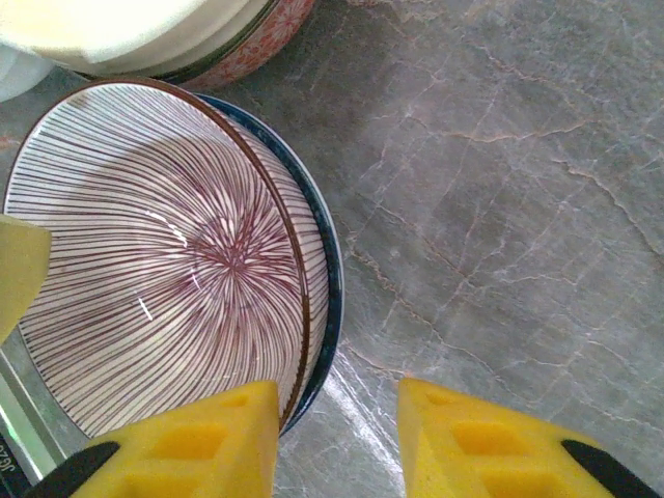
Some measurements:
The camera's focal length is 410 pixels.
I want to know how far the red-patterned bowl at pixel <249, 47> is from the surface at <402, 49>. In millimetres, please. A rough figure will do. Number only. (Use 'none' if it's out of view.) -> 64
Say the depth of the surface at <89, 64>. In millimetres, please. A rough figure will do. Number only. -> 102
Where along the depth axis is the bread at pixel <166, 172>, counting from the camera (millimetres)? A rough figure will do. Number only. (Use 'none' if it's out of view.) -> none
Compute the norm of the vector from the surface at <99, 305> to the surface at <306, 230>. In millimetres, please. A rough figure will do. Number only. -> 101
